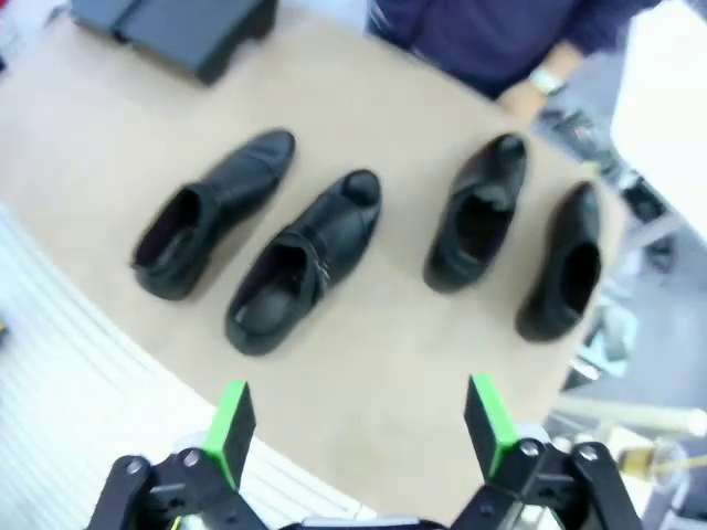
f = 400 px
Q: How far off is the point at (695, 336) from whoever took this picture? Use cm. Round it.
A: 149
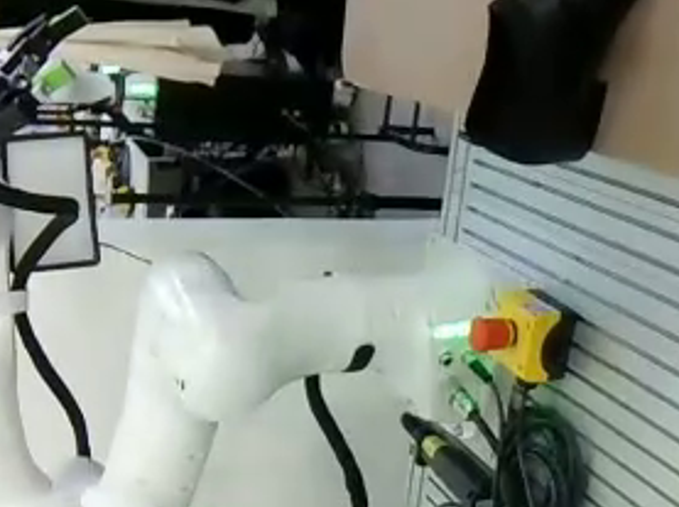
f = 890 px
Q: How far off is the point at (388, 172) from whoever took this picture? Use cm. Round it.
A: 299
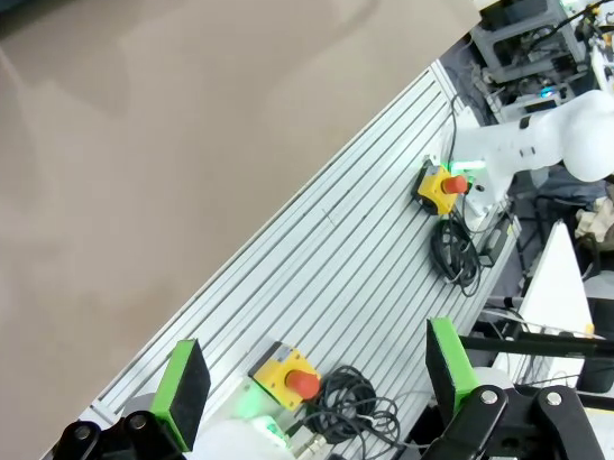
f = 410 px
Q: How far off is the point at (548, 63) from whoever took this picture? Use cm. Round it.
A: 210
